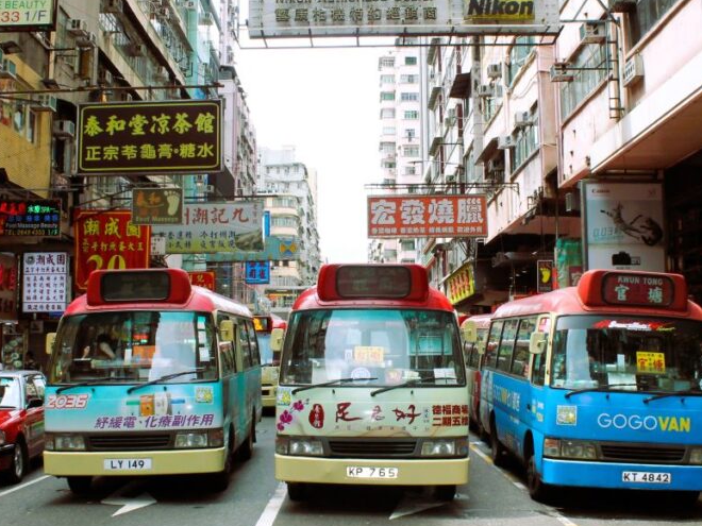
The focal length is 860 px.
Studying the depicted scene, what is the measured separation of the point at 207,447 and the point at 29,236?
43.7ft

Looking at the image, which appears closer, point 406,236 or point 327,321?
point 327,321

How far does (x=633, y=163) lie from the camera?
59.6 feet

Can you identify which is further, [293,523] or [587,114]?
[587,114]

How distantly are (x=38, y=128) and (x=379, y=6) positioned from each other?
13717 millimetres

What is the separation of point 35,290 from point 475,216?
13399mm

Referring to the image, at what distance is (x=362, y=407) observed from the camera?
9.00 metres

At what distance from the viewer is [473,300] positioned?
41.1 m

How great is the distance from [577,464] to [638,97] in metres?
10.2

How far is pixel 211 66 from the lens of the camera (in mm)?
58922

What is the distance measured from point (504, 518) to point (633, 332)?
252 centimetres

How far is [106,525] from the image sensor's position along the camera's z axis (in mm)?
8761

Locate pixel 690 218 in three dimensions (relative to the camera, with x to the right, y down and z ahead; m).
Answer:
(7.64, -1.00, 19.17)

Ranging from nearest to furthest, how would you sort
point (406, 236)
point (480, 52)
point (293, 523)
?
point (293, 523) → point (406, 236) → point (480, 52)

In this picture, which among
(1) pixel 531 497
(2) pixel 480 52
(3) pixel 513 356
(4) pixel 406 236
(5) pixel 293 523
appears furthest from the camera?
(2) pixel 480 52

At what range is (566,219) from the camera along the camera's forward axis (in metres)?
26.3

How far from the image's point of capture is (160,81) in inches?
1564

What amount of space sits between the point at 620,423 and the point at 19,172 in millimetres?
16871

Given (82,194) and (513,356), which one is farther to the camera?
(82,194)

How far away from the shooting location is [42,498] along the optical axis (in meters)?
10.6

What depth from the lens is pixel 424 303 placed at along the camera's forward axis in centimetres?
964

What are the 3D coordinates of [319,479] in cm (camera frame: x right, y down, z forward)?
(-33, 228, 899)

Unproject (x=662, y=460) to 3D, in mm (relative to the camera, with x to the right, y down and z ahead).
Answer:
(3326, 2115, 9129)
